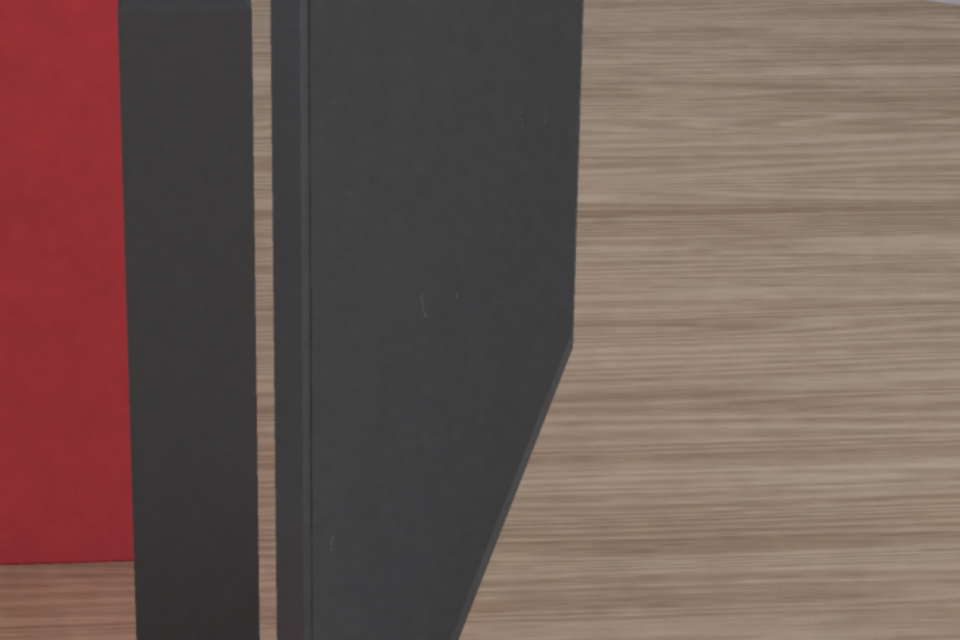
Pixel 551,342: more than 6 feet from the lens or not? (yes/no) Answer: No
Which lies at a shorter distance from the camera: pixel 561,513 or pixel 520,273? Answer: pixel 520,273
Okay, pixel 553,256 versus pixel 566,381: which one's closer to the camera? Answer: pixel 553,256
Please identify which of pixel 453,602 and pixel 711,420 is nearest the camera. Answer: pixel 453,602
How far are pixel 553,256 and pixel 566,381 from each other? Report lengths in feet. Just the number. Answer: 6.3
